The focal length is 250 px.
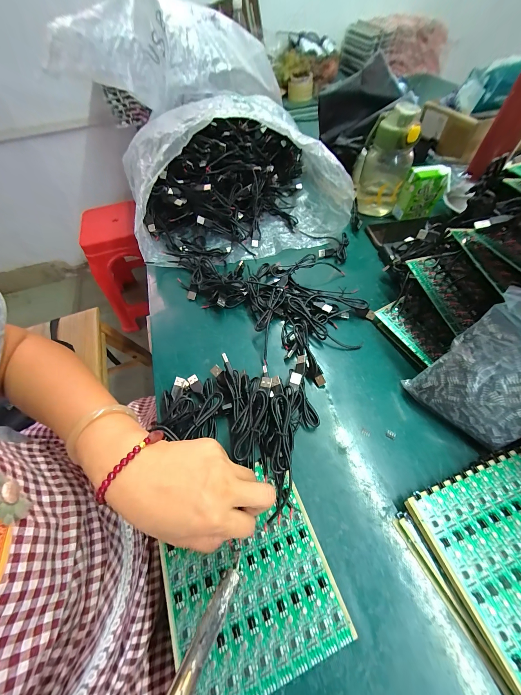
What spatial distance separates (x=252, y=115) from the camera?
349 millimetres

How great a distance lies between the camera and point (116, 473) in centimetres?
19.6

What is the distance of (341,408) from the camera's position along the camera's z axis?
315 mm

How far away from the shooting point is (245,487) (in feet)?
0.699

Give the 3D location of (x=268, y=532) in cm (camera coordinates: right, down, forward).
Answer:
(0.7, 18.1, 24.5)

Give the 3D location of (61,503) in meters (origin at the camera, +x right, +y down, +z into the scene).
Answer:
(-0.179, 0.140, 0.225)

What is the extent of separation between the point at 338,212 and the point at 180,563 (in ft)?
1.943

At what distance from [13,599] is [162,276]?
1.357 ft

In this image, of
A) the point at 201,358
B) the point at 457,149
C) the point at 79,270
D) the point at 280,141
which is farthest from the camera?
the point at 79,270

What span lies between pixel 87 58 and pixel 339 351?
702 millimetres

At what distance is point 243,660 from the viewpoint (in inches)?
7.83

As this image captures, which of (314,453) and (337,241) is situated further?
(337,241)

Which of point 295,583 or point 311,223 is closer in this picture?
point 295,583

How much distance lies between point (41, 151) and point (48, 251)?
1.691 ft

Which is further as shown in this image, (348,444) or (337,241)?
(337,241)

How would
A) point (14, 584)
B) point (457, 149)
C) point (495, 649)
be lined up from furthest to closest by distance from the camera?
1. point (457, 149)
2. point (495, 649)
3. point (14, 584)

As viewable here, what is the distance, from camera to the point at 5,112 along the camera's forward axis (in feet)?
3.026

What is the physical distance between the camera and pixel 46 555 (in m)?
0.189

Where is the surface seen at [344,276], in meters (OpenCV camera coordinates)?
(0.154, -0.131, 0.459)

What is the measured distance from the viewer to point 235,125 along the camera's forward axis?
521mm

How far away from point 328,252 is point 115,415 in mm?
436

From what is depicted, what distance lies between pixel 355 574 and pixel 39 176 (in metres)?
1.680

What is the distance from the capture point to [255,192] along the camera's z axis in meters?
0.516
